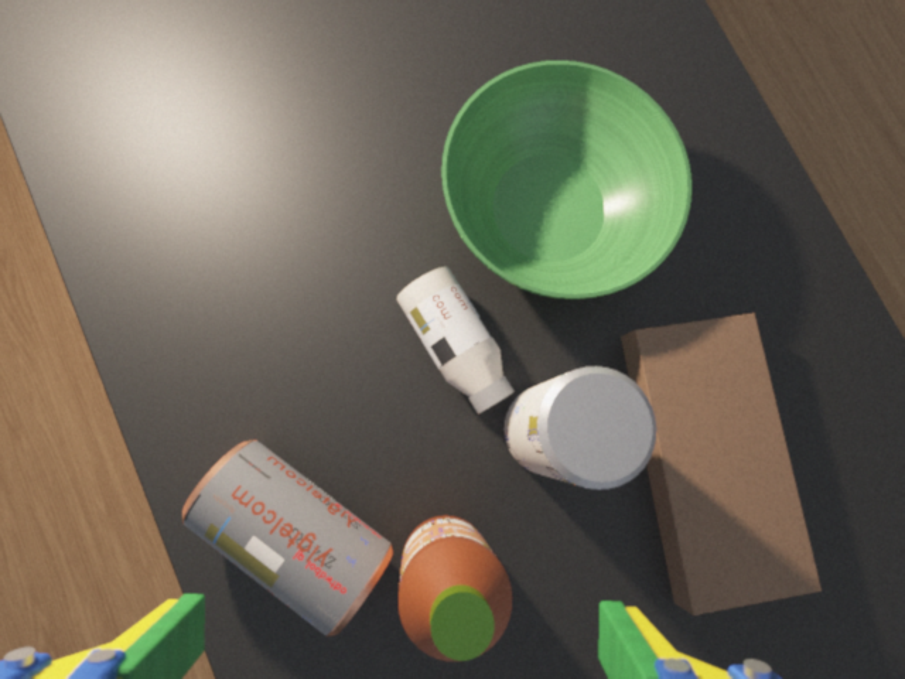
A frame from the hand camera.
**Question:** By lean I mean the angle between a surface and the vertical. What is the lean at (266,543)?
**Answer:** roughly 82°

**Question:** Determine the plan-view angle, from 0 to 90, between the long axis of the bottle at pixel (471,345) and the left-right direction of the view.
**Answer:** roughly 58°

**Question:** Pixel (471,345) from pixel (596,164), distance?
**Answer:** roughly 0.19 m

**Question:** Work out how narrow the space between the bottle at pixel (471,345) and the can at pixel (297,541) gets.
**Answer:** roughly 0.11 m

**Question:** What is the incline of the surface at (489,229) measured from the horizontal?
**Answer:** roughly 43°

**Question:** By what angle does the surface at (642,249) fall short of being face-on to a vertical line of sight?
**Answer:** roughly 56°

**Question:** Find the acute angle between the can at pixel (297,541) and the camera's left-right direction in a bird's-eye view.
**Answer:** roughly 36°

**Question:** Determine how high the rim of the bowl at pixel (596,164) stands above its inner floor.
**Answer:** roughly 0.06 m

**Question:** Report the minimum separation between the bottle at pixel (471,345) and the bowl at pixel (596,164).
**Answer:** roughly 0.02 m

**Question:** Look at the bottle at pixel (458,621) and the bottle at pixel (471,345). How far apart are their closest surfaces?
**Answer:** roughly 0.07 m

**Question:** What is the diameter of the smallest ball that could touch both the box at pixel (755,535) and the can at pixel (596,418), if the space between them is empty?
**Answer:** roughly 0.04 m

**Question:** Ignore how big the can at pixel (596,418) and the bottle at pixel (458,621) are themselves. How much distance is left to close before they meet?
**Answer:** roughly 0.06 m

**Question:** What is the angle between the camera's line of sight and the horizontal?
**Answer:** roughly 79°

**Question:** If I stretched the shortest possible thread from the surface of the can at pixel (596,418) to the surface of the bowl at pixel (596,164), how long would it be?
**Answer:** roughly 0.05 m

